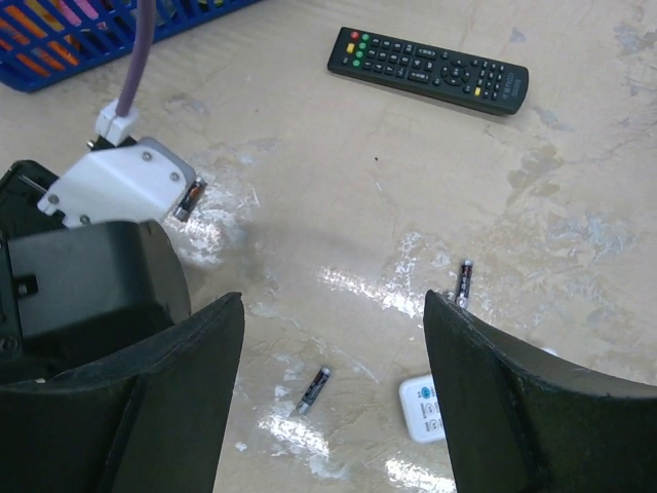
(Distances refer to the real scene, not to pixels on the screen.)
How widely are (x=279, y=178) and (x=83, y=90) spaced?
22.0cm

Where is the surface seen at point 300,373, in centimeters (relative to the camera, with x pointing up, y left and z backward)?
(-10.2, 3.1, -34.3)

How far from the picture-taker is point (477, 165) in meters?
0.376

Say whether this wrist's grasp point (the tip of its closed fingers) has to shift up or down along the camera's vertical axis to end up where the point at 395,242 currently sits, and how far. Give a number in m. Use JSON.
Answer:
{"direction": "up", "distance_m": 0.027}

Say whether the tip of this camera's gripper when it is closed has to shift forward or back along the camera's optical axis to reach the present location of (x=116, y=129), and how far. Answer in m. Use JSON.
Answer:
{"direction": "forward", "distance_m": 0.068}

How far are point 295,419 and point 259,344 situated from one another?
2.72 inches

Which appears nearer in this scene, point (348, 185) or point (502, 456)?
point (502, 456)

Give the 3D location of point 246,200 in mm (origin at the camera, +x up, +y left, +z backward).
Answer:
(48, 83, -373)

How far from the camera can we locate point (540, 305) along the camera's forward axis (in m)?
0.351

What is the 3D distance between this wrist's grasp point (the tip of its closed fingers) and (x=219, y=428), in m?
0.057

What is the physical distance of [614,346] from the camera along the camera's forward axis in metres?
0.343

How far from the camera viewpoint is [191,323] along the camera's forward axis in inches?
4.35

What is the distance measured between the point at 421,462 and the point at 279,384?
133 millimetres

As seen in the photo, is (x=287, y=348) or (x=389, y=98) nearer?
(x=287, y=348)

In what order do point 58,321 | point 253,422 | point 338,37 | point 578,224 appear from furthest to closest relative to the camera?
1. point 338,37
2. point 578,224
3. point 253,422
4. point 58,321

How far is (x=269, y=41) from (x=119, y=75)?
0.505 feet

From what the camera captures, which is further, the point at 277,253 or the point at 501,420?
the point at 277,253

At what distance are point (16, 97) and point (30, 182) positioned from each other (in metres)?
0.239

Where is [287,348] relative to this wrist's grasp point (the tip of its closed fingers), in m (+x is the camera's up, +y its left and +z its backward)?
(-0.064, 0.040, -0.197)

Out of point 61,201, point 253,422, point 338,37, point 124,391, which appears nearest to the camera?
point 124,391

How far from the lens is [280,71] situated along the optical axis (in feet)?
1.308

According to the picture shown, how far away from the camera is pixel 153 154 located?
239 millimetres

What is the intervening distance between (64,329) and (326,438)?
0.244 metres

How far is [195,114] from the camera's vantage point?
391 mm

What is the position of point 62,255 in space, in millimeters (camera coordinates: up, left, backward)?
(-1, 101, -148)

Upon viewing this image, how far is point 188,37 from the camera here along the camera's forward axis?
1.337 ft

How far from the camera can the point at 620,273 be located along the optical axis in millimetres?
355
